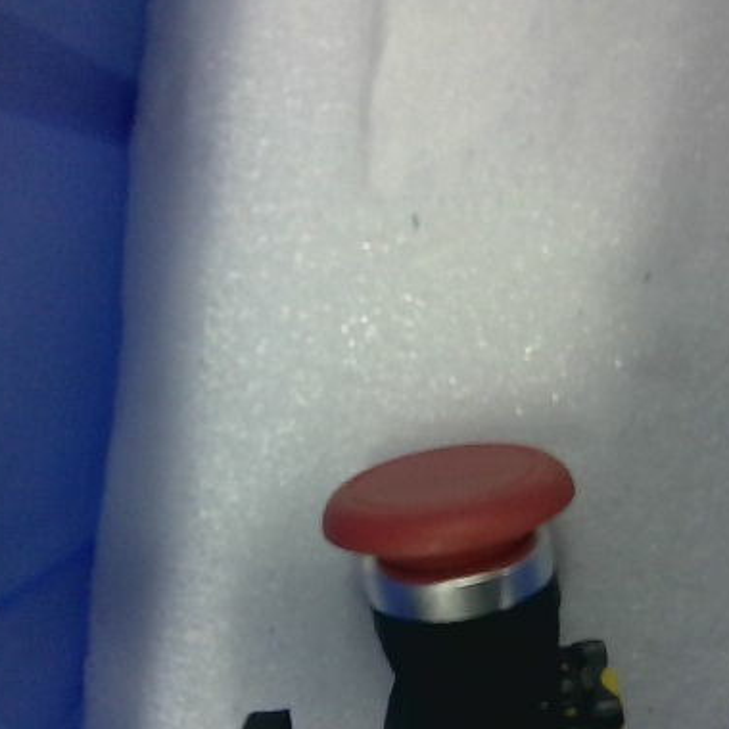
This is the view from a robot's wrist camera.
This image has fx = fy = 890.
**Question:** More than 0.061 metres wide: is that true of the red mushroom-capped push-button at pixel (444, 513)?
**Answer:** nope

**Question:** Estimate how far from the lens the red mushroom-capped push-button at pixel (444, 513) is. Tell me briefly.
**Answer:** The red mushroom-capped push-button at pixel (444, 513) appears at a camera distance of 12.6 centimetres.

